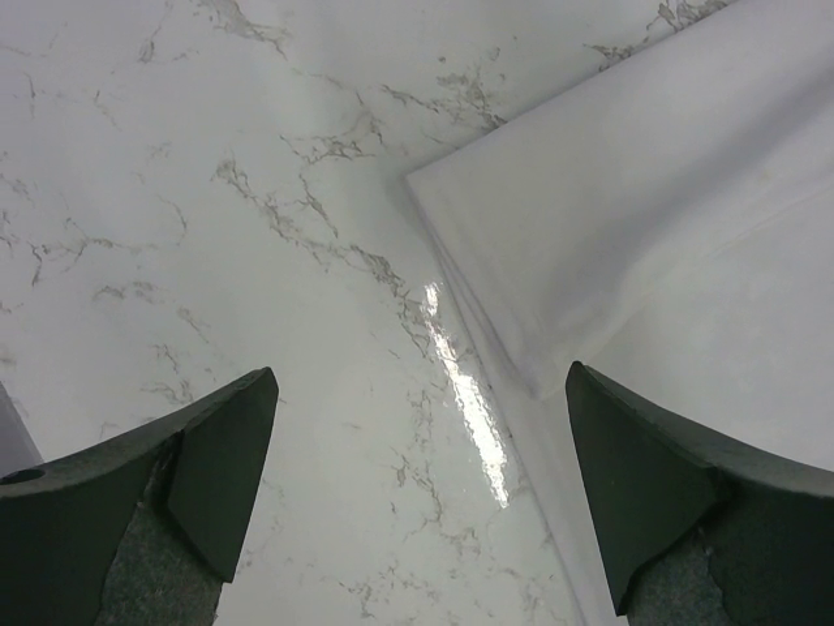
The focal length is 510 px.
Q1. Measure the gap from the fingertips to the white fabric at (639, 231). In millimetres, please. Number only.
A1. 165

